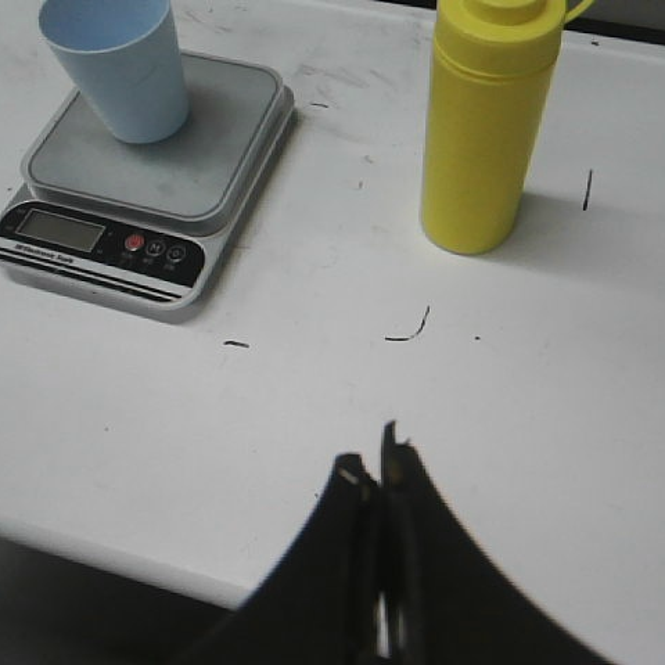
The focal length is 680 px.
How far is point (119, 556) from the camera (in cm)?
35.6
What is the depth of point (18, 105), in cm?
53.0
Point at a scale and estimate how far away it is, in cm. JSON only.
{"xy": [128, 227], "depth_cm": 43.7}
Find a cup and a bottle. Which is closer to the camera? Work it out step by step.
Cup: at (118, 76), depth ≈ 39.1 cm
Bottle: at (498, 47), depth ≈ 31.1 cm
Depths: 31.1 < 39.1
Closer to the camera: bottle
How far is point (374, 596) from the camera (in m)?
0.09
